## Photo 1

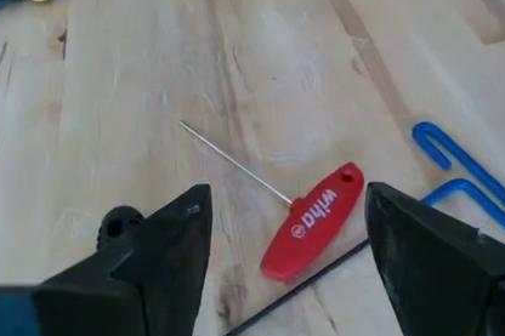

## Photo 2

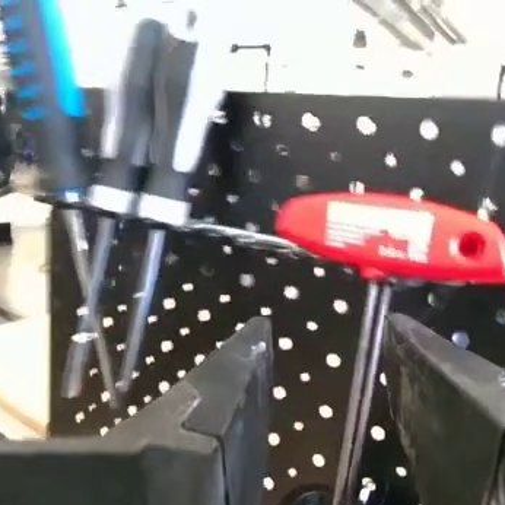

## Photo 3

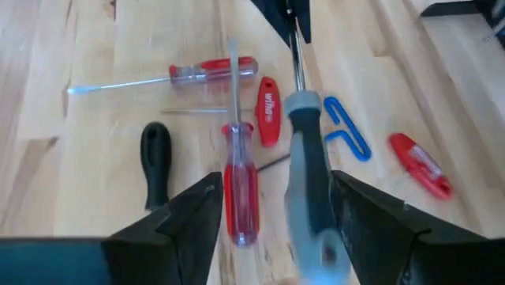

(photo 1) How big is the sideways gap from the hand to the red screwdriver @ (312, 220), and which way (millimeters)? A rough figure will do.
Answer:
I'd say 19 mm right.
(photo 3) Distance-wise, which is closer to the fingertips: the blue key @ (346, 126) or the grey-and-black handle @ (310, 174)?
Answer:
Go with the grey-and-black handle.
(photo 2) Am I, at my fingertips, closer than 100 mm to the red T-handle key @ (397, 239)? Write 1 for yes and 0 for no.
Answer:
1
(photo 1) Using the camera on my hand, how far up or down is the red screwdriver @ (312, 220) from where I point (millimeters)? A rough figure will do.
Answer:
Offset is 58 mm down.
